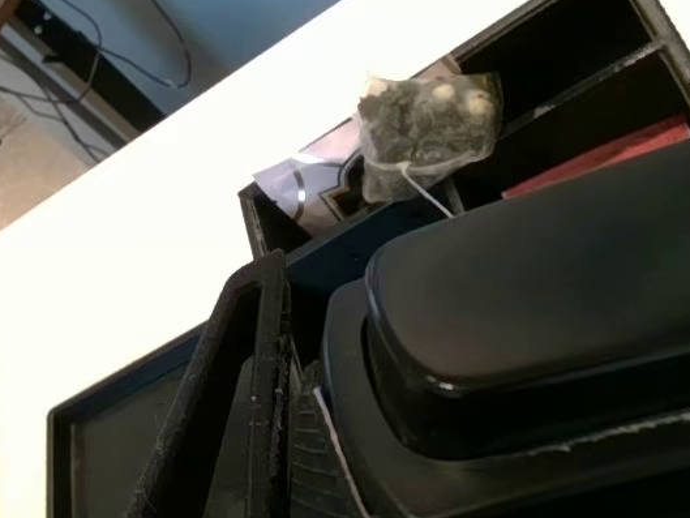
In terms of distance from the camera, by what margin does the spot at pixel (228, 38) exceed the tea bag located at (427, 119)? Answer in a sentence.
The spot at pixel (228, 38) is more remote from the camera than the tea bag located at (427, 119) by 161.1 centimetres.
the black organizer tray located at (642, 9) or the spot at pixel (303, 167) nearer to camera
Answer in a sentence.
Out of the black organizer tray located at (642, 9) and the spot at pixel (303, 167), closest to the camera is the black organizer tray located at (642, 9).
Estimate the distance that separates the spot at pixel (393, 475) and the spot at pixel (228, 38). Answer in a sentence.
The distance separating the spot at pixel (393, 475) and the spot at pixel (228, 38) is roughly 191.4 centimetres.
